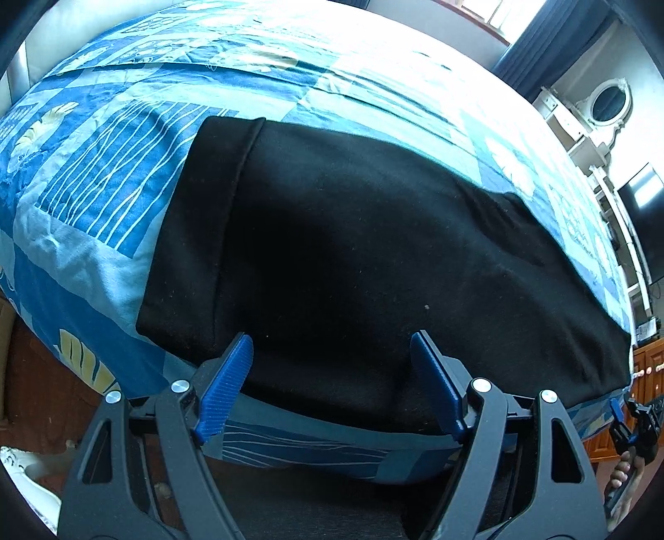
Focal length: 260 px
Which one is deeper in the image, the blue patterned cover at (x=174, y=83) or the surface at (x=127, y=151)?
blue patterned cover at (x=174, y=83)

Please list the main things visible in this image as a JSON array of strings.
["bed", "blue patterned bed cover", "black cloth", "gripper with blue pads", "second gripper held by a hand", "window", "dark blue curtain", "white dressing table with oval mirror", "wooden cabinet"]

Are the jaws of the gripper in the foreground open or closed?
The jaws of the foreground gripper are open.

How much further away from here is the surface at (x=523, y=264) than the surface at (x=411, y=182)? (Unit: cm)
2.7

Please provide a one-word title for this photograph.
Bedroom

